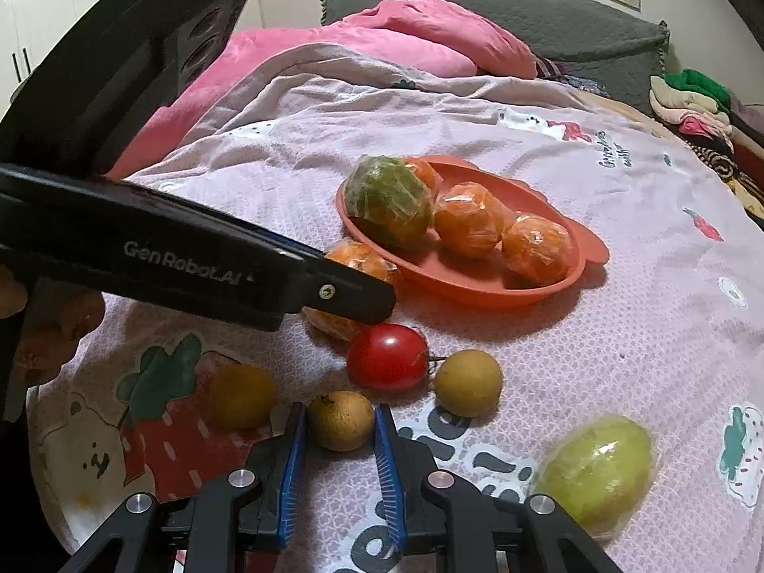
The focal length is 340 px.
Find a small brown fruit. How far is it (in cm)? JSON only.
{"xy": [342, 420], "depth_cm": 11.0}
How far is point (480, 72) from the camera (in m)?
0.697
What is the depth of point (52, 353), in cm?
8.9
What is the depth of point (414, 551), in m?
0.061
